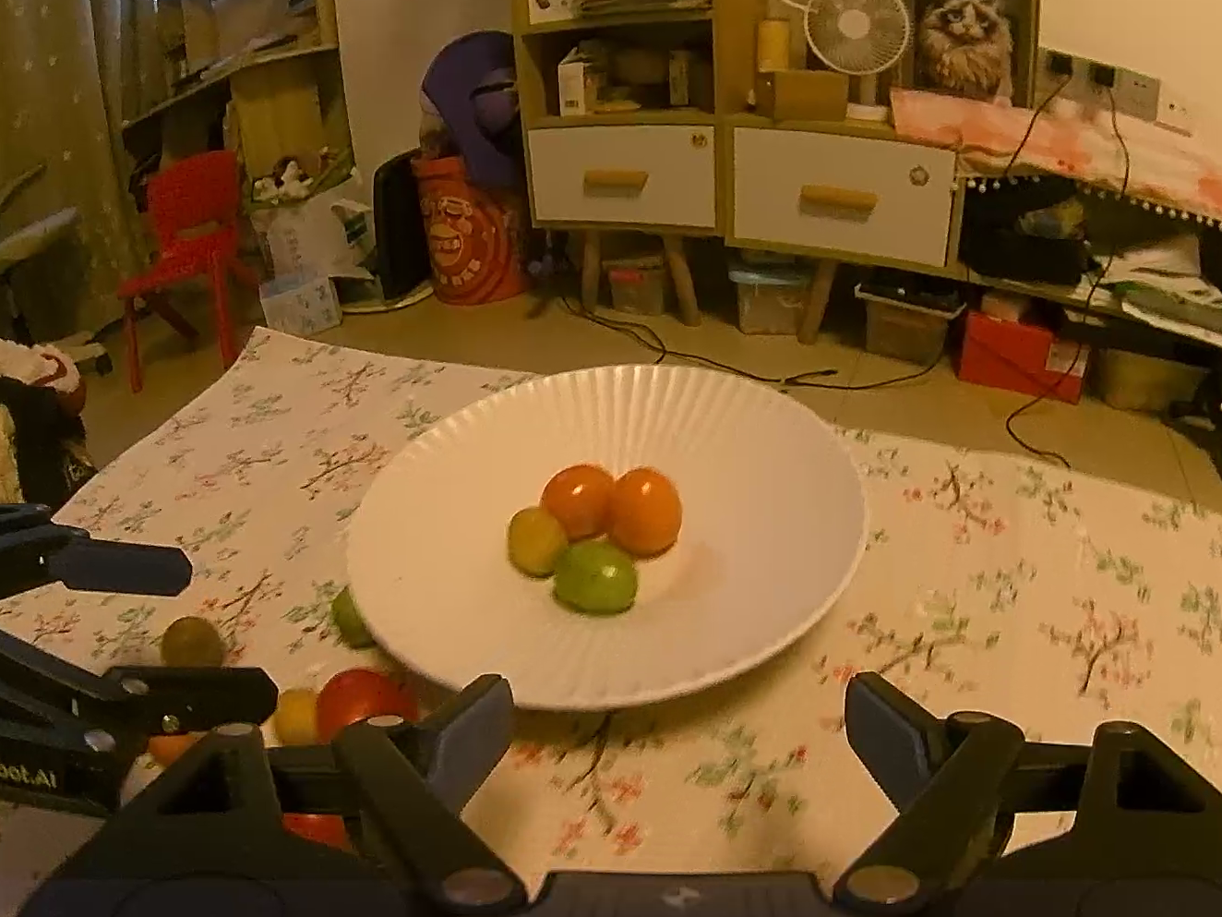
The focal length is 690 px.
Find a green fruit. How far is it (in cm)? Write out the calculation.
Pixel: (593, 574)
Opposite edges: (555, 577), (637, 577)
Apparent size = 637 - 555 = 82 px
True size ≈ 3.2 cm
Distance from the camera = focal length · true size / apparent size = 690 · 3.2 / 82 = 26.9 cm
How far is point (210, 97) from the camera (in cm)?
130.6
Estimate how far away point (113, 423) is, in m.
1.169
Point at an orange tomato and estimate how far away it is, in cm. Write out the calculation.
Pixel: (645, 500)
Opposite edges: (643, 556), (650, 470)
Apparent size = √((650 - 643)² + (556 - 470)²) = 86 px
True size ≈ 3.6 cm
Distance from the camera = focal length · true size / apparent size = 690 · 3.6 / 86 = 28.9 cm
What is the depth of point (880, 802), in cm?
20.3
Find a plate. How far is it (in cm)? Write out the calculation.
Pixel: (768, 549)
Opposite edges: (349, 578), (864, 498)
Apparent size = √((864 - 349)² + (578 - 498)²) = 521 px
True size ≈ 20.1 cm
Distance from the camera = focal length · true size / apparent size = 690 · 20.1 / 521 = 26.6 cm
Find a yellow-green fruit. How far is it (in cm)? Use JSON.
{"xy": [188, 645], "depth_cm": 24.2}
